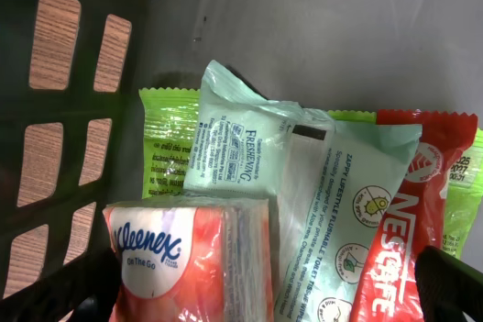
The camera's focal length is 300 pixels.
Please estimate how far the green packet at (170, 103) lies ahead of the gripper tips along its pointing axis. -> around 4.8 cm
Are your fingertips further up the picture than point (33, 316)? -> yes
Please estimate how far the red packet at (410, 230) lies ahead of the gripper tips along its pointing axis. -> around 1.6 cm
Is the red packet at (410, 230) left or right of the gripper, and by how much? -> right by 5.3 cm
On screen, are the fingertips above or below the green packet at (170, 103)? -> below
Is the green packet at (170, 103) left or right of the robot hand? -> left
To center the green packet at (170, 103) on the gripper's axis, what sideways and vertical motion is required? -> left by 4.0 cm, up by 3.9 cm
